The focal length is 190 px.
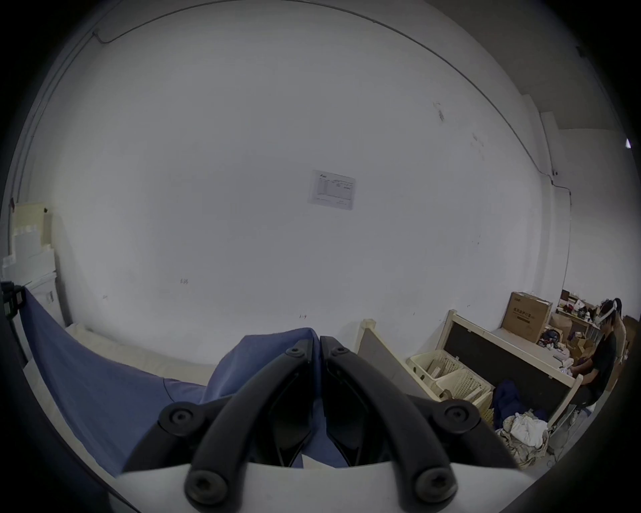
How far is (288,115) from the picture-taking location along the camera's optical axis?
73.3 centimetres

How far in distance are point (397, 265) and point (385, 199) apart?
369 mm

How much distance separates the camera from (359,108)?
0.803 metres

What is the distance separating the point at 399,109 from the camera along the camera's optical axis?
858 millimetres

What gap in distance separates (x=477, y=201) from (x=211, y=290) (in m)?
1.891

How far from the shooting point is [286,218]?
82.8 centimetres

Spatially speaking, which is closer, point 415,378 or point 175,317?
point 415,378

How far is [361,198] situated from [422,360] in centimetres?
134.6

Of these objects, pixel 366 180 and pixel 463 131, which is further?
pixel 463 131

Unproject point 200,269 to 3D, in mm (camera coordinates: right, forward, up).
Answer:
(-554, 763, -58)

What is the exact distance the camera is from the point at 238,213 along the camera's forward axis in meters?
0.771

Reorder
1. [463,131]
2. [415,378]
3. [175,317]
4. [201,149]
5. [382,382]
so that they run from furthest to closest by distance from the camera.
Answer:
[463,131], [175,317], [201,149], [415,378], [382,382]

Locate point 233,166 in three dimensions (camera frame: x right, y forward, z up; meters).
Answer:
(-0.386, 0.725, 0.403)

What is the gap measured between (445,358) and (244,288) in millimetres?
1594

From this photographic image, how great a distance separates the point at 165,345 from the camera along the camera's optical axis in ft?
2.459

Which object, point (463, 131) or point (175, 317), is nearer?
point (175, 317)

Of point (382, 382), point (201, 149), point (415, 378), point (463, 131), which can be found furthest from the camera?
point (463, 131)

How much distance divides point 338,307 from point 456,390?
47.52 inches

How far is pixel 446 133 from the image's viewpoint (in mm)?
964

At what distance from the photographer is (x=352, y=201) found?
0.888m

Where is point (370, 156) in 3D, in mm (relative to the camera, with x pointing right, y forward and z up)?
(256, 866, 518)

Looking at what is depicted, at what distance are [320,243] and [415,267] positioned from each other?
1.982 feet

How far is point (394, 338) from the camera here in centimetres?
110.4
